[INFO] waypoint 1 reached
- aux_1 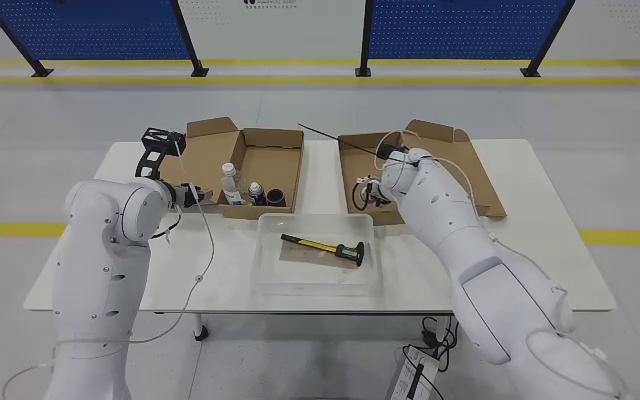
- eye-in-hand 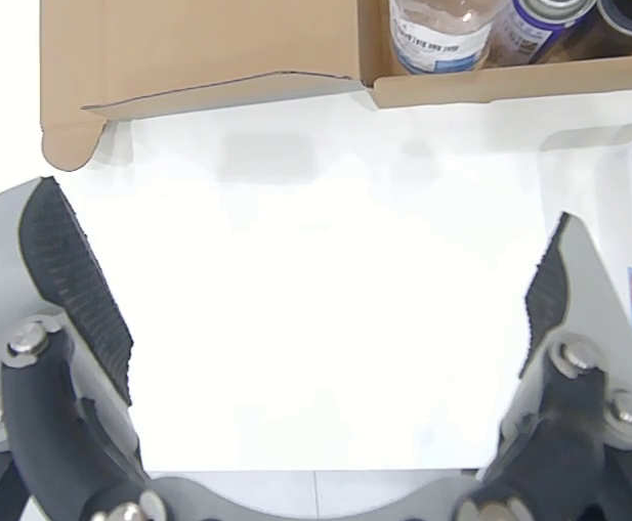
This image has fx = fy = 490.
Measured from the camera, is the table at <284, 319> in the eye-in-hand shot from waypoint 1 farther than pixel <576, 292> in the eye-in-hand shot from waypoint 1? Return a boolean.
True
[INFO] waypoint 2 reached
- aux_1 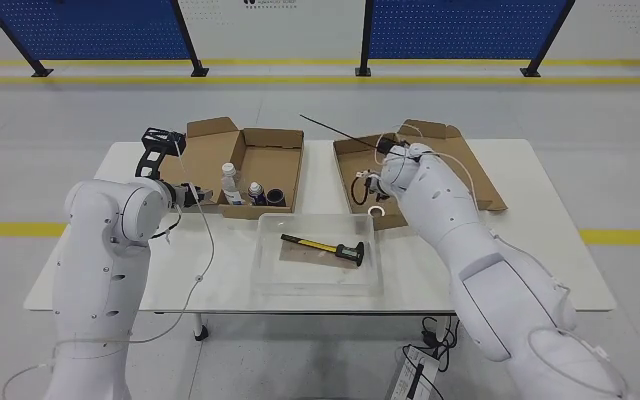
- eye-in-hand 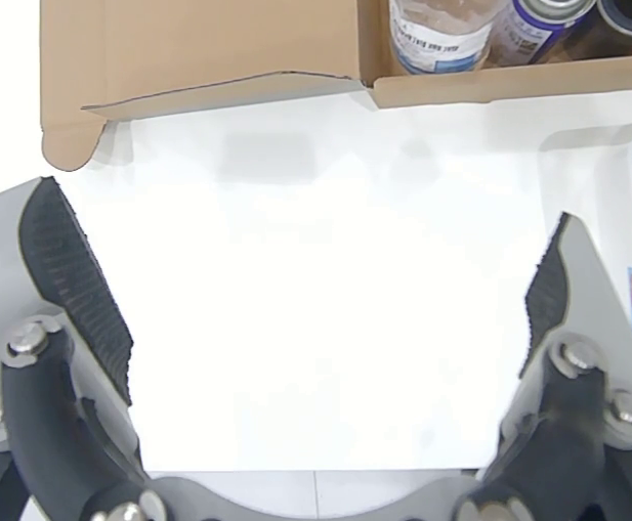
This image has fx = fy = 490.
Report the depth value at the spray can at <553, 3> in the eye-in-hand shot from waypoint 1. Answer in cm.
23.4 cm
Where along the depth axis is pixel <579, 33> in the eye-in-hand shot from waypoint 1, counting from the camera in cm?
29.2 cm
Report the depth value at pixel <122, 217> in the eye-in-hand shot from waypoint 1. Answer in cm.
41.0 cm
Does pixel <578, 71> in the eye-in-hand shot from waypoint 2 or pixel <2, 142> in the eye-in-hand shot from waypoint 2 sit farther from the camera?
Pixel <2, 142> in the eye-in-hand shot from waypoint 2
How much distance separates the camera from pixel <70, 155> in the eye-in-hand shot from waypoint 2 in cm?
36.6 cm
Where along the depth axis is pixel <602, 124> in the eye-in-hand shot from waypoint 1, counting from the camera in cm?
32.6 cm
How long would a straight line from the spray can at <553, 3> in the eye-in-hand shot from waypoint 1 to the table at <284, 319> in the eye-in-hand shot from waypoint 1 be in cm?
27.9 cm
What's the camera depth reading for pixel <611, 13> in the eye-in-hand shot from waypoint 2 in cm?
25.4 cm
